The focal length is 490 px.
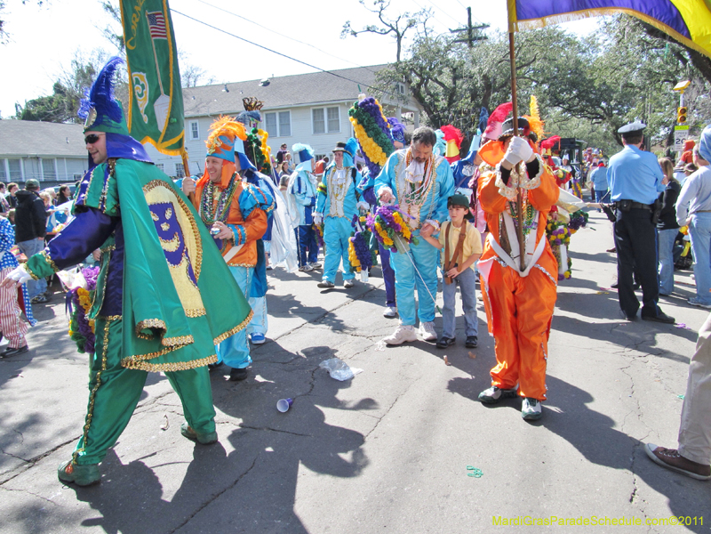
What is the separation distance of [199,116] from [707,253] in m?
31.0

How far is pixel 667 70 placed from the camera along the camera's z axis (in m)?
24.2

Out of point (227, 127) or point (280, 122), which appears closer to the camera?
point (227, 127)

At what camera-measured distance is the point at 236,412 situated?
3.82 metres

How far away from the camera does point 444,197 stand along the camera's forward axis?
16.7 feet

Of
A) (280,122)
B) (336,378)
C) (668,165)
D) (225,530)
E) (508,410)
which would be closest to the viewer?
(225,530)

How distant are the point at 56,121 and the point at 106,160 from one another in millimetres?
57969

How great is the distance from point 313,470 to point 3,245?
14.8ft

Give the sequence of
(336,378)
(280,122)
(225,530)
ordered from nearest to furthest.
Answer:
(225,530)
(336,378)
(280,122)

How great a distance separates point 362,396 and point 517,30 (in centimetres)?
292

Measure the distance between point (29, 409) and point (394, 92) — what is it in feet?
86.0

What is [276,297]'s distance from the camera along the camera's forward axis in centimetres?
780

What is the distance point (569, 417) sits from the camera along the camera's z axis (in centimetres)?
358

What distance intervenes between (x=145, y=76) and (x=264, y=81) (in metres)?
30.8

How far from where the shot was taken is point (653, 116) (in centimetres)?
2845

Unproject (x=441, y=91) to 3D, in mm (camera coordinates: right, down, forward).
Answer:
(4731, -9683, 26922)

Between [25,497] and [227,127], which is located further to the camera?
[227,127]

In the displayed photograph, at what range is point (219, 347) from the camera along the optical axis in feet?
14.9

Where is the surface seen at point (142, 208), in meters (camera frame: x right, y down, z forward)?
(-1.24, -0.34, 2.84)

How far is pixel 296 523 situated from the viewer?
8.34 ft

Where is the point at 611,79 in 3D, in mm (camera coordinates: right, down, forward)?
(14013, -10260, 26766)

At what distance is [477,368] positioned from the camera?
4586 mm
